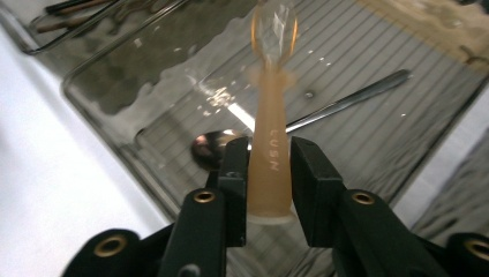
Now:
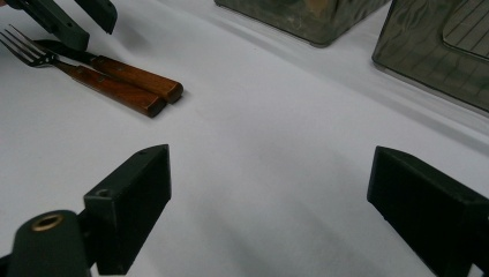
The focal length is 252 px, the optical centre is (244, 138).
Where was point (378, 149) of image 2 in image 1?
on the gripper
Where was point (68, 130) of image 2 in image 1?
out of view
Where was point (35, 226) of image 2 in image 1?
on the gripper
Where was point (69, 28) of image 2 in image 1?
moved
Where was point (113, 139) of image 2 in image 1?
out of view
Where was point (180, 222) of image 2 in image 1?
out of view
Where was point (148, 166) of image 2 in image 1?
on the gripper
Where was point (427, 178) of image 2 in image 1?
on the gripper
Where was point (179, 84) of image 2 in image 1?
out of view
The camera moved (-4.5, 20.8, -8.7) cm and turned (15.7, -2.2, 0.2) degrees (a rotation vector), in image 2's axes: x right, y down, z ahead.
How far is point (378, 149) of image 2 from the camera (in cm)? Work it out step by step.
In image 1: it moves with the camera, so can't triangulate
Depth ≈ 8.9 cm
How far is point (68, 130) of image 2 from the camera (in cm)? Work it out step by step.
In image 1: out of view, so can't triangulate
Depth ≈ 17.9 cm
